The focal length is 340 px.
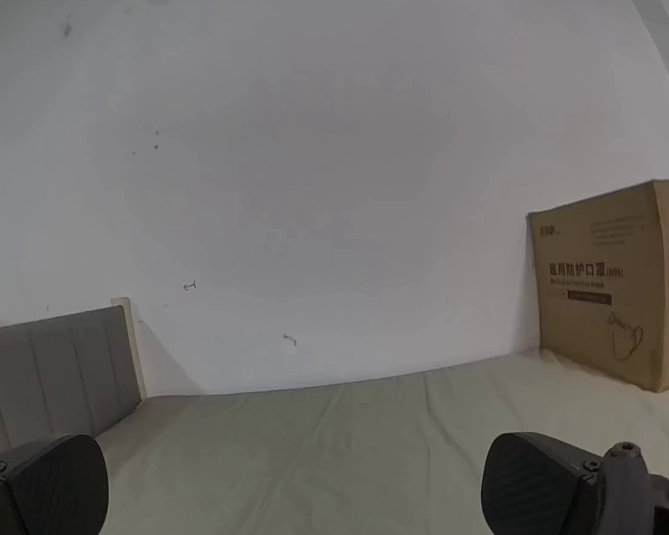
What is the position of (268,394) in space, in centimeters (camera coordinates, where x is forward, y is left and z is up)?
(106.3, 21.3, -42.0)

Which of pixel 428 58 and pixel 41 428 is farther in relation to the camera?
pixel 428 58

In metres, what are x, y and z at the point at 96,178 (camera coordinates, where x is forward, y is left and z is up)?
(1.120, 0.949, 0.367)

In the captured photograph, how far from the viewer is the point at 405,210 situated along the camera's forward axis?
3.765 ft

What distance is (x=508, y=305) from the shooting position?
1.16 metres

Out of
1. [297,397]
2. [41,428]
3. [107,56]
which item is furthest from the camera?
[107,56]

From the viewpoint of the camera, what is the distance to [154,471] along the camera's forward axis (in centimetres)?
57.5

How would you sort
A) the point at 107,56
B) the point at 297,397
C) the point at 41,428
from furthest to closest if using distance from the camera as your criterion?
the point at 107,56 > the point at 297,397 > the point at 41,428

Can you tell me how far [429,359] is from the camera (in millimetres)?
1149

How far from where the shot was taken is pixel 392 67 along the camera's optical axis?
114.2cm

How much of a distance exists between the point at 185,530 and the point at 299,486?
219 millimetres

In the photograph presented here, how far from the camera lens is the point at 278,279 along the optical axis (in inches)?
44.82

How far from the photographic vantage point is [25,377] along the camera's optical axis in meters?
0.55

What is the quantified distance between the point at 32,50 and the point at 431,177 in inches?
84.67

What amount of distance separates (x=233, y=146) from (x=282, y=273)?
49.0cm

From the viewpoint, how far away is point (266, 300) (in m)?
1.14

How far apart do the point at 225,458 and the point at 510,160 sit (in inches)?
51.83

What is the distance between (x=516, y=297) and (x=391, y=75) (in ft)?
3.07

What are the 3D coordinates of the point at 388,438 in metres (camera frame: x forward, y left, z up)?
(0.683, -0.124, -0.372)

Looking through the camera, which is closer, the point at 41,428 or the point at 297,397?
the point at 41,428

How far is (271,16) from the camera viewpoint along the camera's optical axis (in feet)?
3.72

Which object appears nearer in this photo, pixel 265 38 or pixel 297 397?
pixel 297 397

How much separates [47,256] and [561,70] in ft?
7.84
